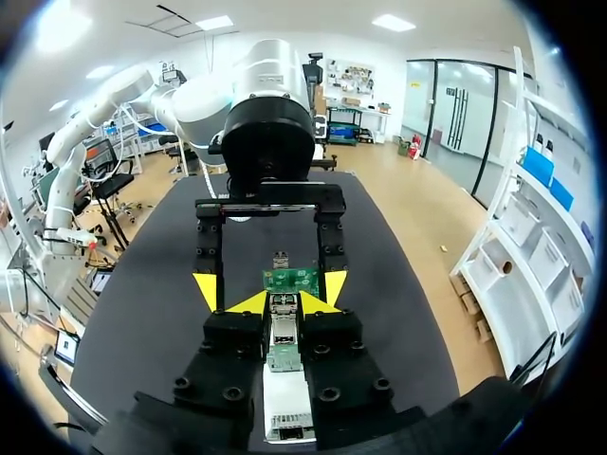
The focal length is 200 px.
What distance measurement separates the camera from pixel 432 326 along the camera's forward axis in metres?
0.246

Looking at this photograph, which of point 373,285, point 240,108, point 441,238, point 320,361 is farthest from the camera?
point 441,238

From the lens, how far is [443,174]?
2.719 meters

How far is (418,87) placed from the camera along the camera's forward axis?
2882mm

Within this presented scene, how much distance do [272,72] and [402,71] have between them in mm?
4789

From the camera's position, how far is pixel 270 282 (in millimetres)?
188

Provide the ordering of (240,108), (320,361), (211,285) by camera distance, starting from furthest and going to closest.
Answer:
(211,285) > (240,108) > (320,361)

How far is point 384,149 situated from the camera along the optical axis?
3.476m

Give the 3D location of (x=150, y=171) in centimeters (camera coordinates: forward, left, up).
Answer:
(284.5, 250.1, 88.8)

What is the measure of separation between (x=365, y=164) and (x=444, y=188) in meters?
1.292

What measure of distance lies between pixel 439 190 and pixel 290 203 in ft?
9.724

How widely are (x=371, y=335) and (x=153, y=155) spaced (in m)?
4.912

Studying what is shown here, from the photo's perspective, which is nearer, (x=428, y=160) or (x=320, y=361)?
(x=320, y=361)

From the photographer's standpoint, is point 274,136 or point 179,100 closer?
point 274,136

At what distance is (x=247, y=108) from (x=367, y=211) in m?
0.473

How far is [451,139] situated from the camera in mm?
2599

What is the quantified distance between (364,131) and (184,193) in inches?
154.48

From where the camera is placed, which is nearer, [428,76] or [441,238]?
[441,238]

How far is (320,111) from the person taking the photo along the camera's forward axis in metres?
2.614

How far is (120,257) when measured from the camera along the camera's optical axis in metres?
0.363

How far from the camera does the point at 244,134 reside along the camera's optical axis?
118 mm

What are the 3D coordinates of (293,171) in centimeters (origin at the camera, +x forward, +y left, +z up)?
(15.8, -0.2, 4.0)

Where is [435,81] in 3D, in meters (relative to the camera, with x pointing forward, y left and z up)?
(2.401, -2.825, 2.720)
